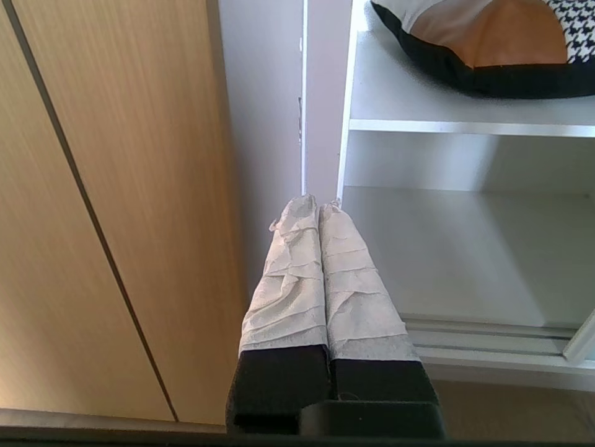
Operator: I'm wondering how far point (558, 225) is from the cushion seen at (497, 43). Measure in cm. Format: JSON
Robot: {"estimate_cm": 65.6}
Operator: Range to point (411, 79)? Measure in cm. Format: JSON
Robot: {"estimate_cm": 68.4}
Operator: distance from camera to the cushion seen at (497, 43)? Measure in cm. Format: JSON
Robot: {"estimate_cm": 60.9}
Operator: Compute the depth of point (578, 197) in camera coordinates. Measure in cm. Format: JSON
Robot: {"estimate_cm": 112.5}
